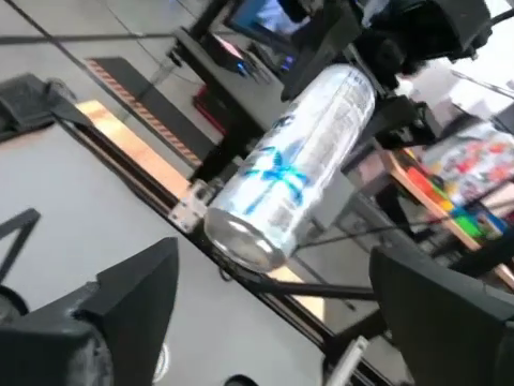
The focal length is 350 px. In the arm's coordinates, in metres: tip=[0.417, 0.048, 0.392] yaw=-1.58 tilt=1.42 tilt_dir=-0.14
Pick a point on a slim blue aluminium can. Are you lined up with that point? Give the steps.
Slim blue aluminium can: pixel (260, 208)
Going straight down, the gripper lands: below the image
Error right in the image ≈ 0.014 m
Error up in the image ≈ 0.063 m
Image right, in the arm's axes = (cos(yaw), sin(yaw)) = (cos(-1.58), sin(-1.58)) = (-0.009, -1.000)
Image up, in the arm's axes = (-sin(yaw), cos(yaw)) = (1.000, -0.009)
Move = error right × image right + error up × image up = 0.014 × (-0.009, -1.000) + 0.063 × (1.000, -0.009) = (0.063, -0.015) m
Goal = tip + move = (0.417, 0.048) + (0.063, -0.015) = (0.480, 0.033) m
Distance to move = √(0.063² + (-0.015)²) = 0.065 m
Lined up (within 0.02 m)? 0.065 ≥ 0.02, so no
